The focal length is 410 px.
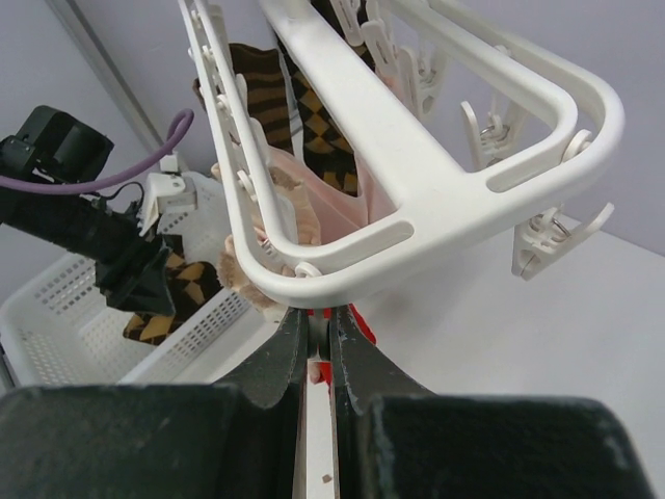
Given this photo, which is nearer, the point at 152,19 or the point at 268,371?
the point at 268,371

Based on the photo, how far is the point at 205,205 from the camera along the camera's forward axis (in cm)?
70.8

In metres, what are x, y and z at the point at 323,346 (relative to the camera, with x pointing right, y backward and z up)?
(-0.003, -0.127, -0.029)

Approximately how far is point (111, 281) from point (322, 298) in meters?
0.40

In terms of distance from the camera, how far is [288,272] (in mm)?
132

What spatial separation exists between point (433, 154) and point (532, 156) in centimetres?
3.1

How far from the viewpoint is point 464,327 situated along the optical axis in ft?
1.74

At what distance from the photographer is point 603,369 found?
0.47m

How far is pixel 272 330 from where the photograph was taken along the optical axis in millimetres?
586

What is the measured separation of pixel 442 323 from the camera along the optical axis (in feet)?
1.77

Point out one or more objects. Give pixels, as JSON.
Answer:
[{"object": "hanger", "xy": [416, 178]}, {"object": "pink sock", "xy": [333, 198]}]

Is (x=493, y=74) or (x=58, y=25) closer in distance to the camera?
(x=493, y=74)

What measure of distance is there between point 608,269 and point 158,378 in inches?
23.91

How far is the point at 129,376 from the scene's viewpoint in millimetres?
463

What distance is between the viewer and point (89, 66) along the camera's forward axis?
587 mm

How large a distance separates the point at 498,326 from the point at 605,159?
44.0 cm

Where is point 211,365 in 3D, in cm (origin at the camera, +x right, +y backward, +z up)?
(-17.0, -56.9, -15.8)

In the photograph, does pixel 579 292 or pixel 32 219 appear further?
pixel 579 292
